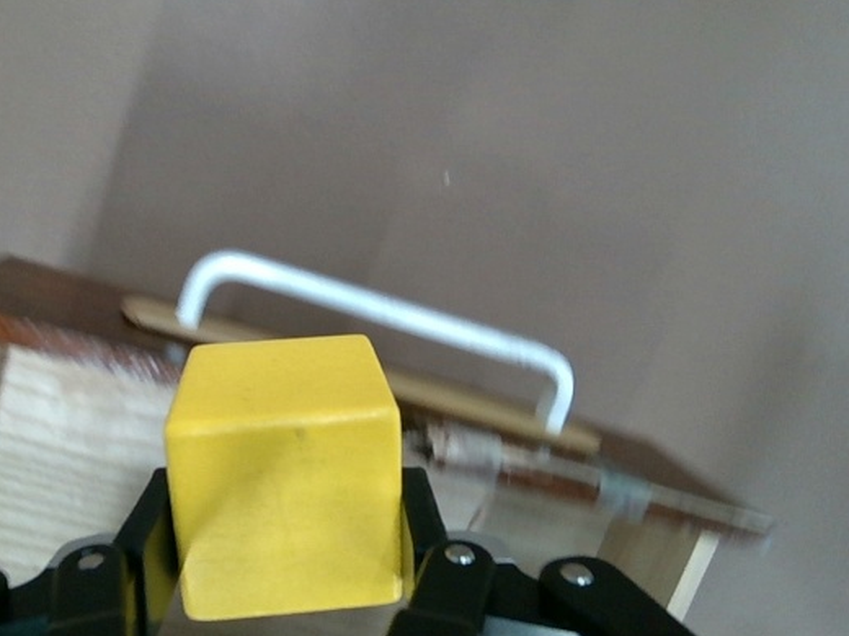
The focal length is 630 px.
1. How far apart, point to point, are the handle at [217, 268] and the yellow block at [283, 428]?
11.7 cm
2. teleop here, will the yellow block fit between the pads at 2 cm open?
Nope
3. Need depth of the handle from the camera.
23.6 cm
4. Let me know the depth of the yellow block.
12.9 cm
